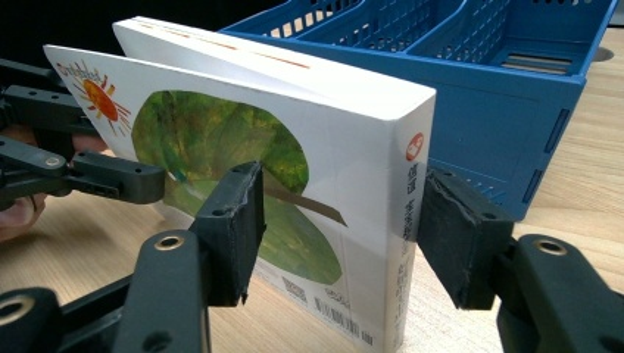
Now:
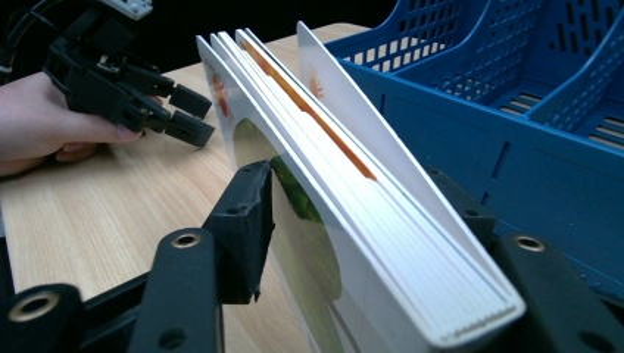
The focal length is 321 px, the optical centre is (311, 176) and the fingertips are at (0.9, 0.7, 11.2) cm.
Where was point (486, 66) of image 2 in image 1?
[394, 24]
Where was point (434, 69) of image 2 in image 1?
[340, 31]
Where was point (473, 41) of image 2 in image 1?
[373, 0]
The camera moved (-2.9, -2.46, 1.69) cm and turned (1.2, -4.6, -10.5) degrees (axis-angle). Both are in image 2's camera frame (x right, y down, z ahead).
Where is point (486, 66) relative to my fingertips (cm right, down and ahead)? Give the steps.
Match in image 1: (394, 24)
Lens distortion: small
Without the rotation = (394, 24) rotated by (-1.2, 4.6, 10.5) degrees = (448, 48)
Parallax in x = 448 − 486 = -38 px
Pixels from centre = 448 − 311 = 137 px
Depth = (focal length × move right − pixels from centre × move ahead) / parallax = (321 × (-2.9) − 137 × 1.69) / (-38) = (-930.9 − 231.53) / (-38) = -1162.43 / (-38) = 30.6 cm
Right of the camera ≈ 16.9 cm
Down from the camera ≈ -10.5 cm
From the fingertips = (right, down, depth) − fingertips = (16.9, -10.5, 30.6) − (0.9, 0.7, 11.2) = (16.0, -11.2, 19.4) cm
Would the fingertips close on that exact spot? no
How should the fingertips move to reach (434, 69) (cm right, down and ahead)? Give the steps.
Match in image 1: (340, 31)
Lens distortion: small
Without the rotation = (340, 31) rotated by (-1.2, 4.6, 10.5) degrees = (391, 47)
Parallax in x = 391 − 434 = -43 px
Pixels from centre = 391 − 311 = 80 px
Depth = (focal length × move right − pixels from centre × move ahead) / parallax = (321 × (-2.9) − 80 × 1.69) / (-43) = (-930.9 − 135.2) / (-43) = -1066.1 / (-43) = 24.8 cm
Right of the camera = (x − centre x) × depth / focal length = (434 − 311) × 24.8 / 321 = 9.5 cm
Down from the camera = (y − centre y) × depth / focal length = (69 − 176) × 24.8 / 321 = -8.3 cm
From the fingertips = (right, down, depth) − fingertips = (9.5, -8.3, 24.8) − (0.9, 0.7, 11.2) = (8.6, -9.0, 13.6) cm
Would the fingertips close on that exact spot? no
